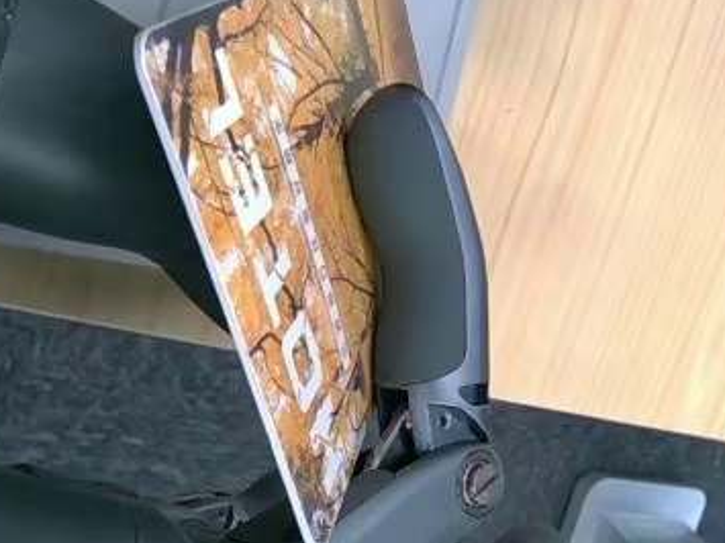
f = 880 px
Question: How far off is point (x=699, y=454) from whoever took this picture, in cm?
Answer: 162.2 centimetres

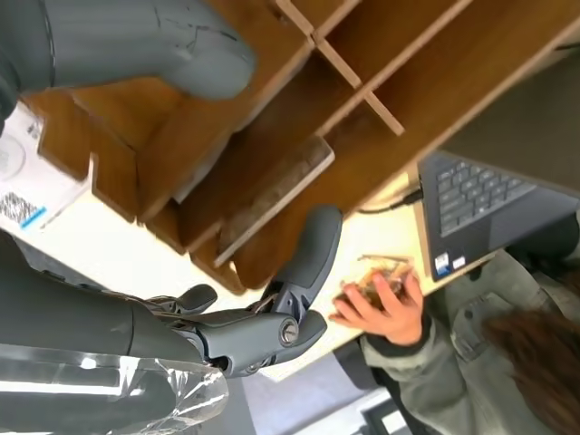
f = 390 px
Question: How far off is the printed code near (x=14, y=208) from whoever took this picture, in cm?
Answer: 23.7 centimetres

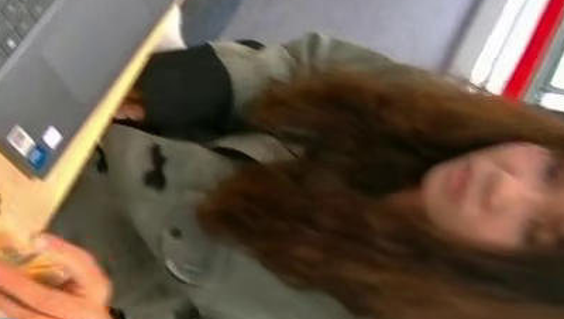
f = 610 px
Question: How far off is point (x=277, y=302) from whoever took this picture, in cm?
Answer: 70.5 centimetres

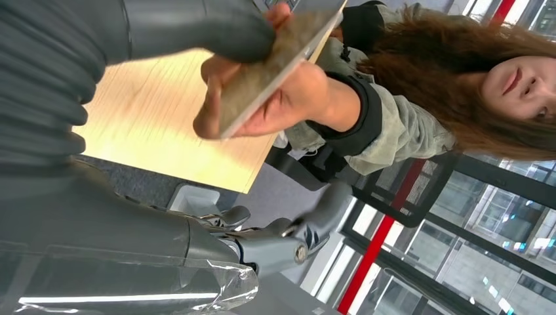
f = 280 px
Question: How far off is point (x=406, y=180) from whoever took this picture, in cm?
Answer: 106.9 centimetres

